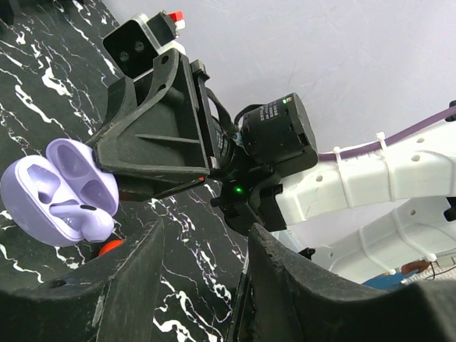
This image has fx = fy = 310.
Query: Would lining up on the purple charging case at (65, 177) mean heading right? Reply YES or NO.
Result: NO.
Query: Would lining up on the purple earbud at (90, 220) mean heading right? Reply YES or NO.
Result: NO.
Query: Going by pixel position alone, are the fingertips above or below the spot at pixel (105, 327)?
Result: Above.
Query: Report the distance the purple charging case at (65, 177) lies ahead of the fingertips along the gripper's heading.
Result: 23 millimetres.
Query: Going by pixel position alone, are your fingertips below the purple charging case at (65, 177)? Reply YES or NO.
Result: YES.
